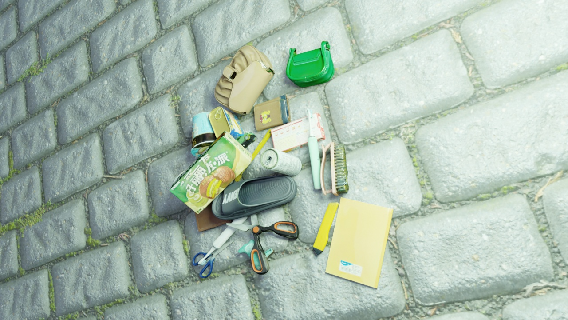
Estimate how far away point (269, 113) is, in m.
1.215
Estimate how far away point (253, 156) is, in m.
1.224
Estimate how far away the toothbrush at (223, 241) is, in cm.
124.5
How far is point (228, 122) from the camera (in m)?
1.240
